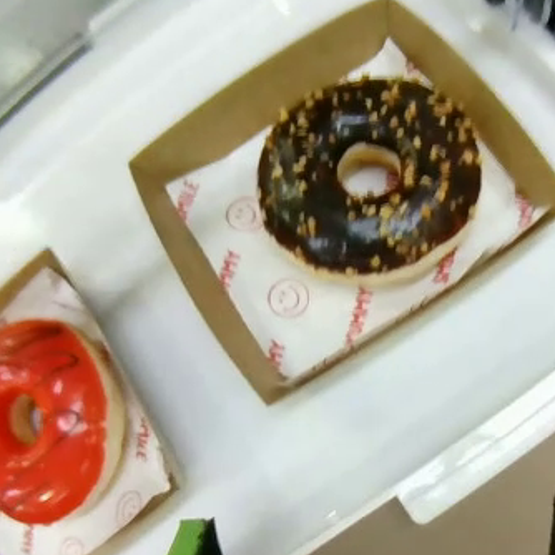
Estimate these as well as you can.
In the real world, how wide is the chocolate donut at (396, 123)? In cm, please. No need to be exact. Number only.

9

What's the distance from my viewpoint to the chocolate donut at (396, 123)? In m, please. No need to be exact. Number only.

0.23

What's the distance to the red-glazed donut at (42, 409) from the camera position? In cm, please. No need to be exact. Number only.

24

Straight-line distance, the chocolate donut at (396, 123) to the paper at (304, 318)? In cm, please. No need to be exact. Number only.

9

